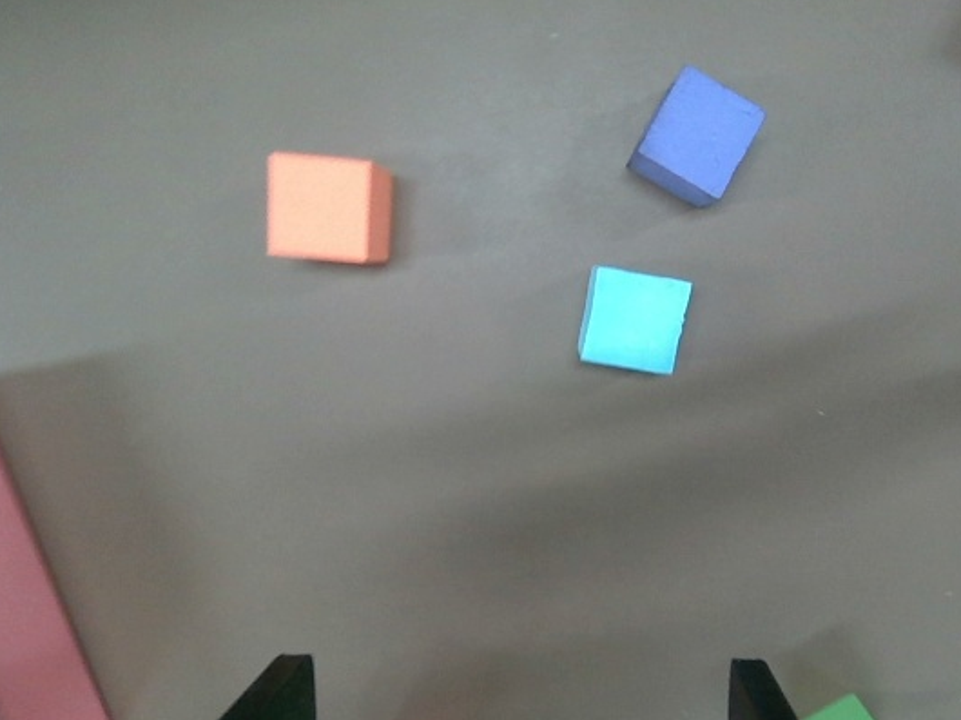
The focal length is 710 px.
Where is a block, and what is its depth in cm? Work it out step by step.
Position in the image: (702, 129)
Edges: (654, 115), (740, 162)
Size in the image = √((740 - 654)² + (162 - 115)²) = 98 px
Actual size ≈ 5.9 cm
Distance from the camera = focal length · actual size / size in the image = 710 · 5.9 / 98 = 42.7 cm
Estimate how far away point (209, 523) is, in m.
0.520
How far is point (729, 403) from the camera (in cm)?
51.6
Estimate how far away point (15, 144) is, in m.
0.464
